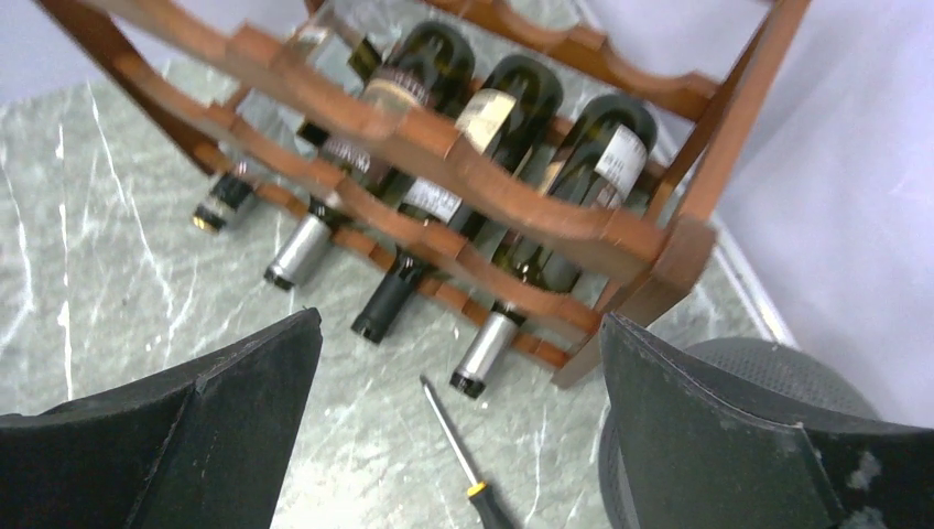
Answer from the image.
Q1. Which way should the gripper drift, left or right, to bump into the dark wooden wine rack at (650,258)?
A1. Right

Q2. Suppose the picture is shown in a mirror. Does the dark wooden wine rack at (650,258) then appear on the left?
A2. Yes

